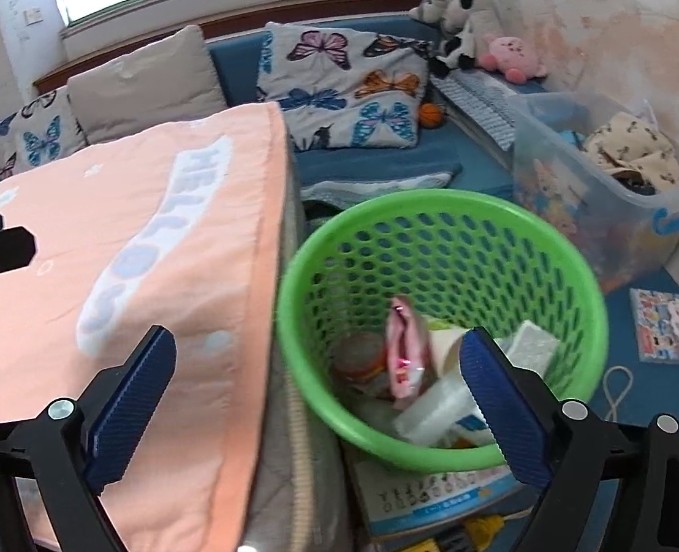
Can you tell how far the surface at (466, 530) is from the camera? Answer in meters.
0.366 m
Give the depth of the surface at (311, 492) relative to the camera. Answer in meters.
0.202 m
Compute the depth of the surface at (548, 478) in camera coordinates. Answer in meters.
0.062 m
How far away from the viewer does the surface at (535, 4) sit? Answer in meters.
0.811 m
